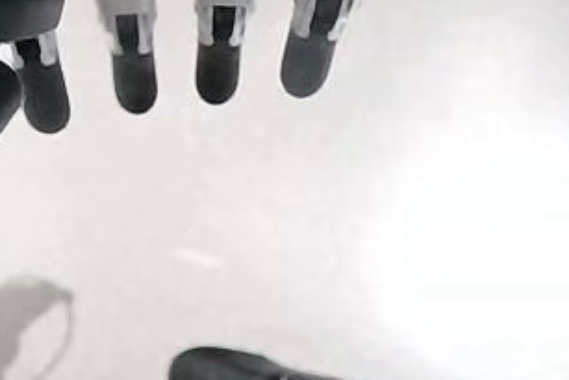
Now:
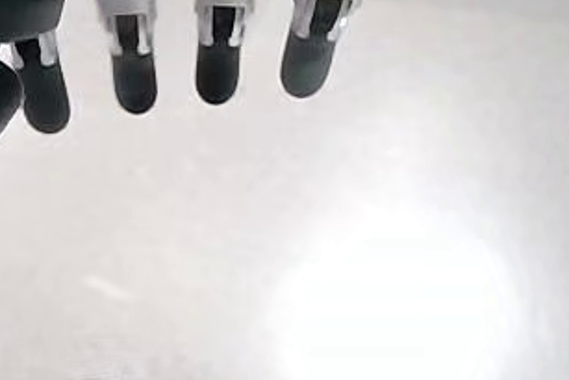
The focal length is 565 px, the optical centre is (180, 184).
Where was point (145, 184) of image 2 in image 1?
[221, 153]
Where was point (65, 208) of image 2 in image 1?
[149, 186]
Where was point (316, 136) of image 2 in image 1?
[388, 79]
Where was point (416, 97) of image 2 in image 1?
[493, 20]
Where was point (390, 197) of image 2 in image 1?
[475, 130]
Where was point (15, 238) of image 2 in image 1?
[107, 220]
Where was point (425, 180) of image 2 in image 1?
[512, 107]
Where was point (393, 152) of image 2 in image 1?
[474, 83]
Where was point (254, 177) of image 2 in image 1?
[329, 130]
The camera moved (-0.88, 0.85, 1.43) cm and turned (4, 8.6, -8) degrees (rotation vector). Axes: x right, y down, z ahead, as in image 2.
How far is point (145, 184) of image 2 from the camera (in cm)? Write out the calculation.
Same point in image 1: (221, 153)
Lens distortion: small
With the camera's turn undone = (221, 153) rotated by (-4, -8.6, 8) degrees = (137, 192)
Shift in x = 137 - 145 = -8 px, too small to triangulate
Estimated depth ~ 58.9 cm
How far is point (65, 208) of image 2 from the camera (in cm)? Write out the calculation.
Same point in image 1: (149, 186)
Lens distortion: small
With the camera's turn undone = (149, 186) rotated by (-4, -8.6, 8) degrees = (60, 215)
Shift in y = 215 - 208 = 7 px, too small to triangulate
Estimated depth ~ 59.2 cm
